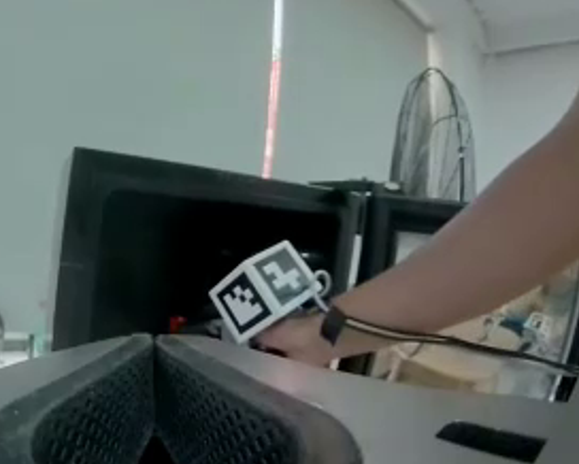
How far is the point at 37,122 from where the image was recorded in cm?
68.2

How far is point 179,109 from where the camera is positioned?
1029 millimetres

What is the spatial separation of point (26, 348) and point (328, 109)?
5.482 feet

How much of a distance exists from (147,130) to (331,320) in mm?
886

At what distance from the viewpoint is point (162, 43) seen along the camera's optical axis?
93.4cm

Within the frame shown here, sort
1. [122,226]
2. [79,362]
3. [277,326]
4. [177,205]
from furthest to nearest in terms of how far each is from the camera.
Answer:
[277,326], [177,205], [122,226], [79,362]

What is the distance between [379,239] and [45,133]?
0.889 m

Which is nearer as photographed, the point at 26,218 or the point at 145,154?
the point at 26,218

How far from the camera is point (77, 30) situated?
0.710 m

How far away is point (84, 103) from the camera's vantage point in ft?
2.545

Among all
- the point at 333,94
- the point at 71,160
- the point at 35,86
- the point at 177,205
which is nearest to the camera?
the point at 71,160

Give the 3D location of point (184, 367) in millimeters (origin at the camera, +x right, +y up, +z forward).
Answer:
(-30, -43, 96)

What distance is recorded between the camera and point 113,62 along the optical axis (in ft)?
2.688

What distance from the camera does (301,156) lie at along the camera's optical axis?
1.525 meters

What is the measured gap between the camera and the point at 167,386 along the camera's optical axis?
3.94 inches

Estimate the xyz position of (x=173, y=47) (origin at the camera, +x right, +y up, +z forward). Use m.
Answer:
(-0.364, 0.651, 0.967)

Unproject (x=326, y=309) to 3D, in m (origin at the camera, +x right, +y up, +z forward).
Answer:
(0.041, -0.081, 0.363)

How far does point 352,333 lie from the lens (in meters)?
0.353

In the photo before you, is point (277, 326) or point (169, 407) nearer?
point (169, 407)

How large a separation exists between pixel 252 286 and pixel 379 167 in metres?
1.899

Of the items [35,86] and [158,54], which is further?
[158,54]

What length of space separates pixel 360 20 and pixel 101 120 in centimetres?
170.0

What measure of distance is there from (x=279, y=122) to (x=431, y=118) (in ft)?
5.777
